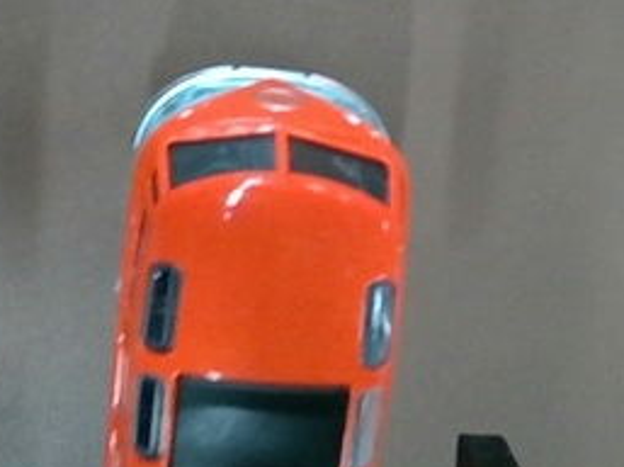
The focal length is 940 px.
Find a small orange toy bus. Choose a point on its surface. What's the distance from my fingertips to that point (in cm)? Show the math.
Where the fingertips would meet: at (184, 459), depth ≈ 16.4 cm
Small orange toy bus: at (261, 288), depth ≈ 14.0 cm
Forward = object depth - fingertip depth = 14.0 - 16.4 = -2.4 cm
Right of the fingertips ≈ 1.3 cm
Down from the fingertips ≈ -3.5 cm
Total distance = √(forward² + right² + down²) = √((-2.4)² + 1.3² + (-3.5)²) = 4.4 cm
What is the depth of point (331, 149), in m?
0.14
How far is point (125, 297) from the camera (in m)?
0.15
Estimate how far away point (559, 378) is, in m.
0.20
